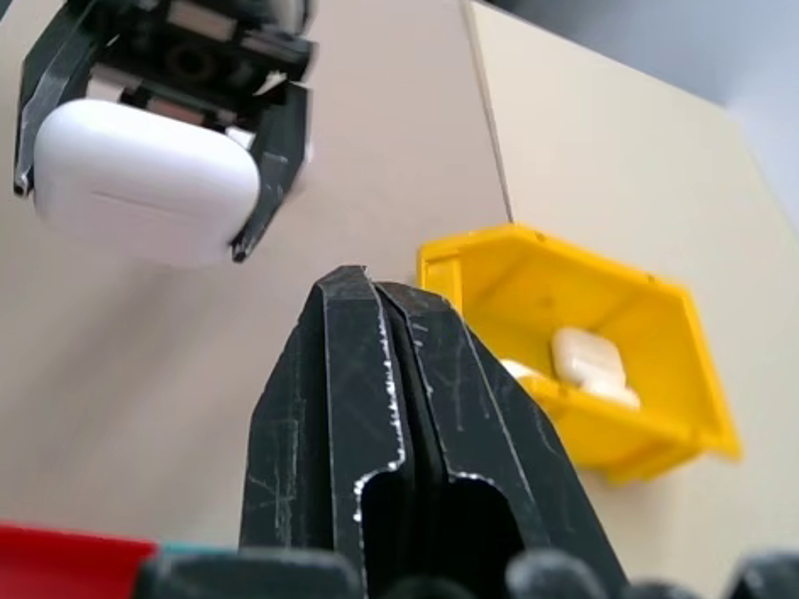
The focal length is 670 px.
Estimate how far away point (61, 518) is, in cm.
27.4
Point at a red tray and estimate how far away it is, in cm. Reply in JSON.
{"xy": [12, 571], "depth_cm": 25.3}
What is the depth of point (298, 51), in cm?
20.3
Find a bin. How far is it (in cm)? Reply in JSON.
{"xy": [520, 283], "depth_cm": 40.6}
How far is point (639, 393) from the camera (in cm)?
42.4
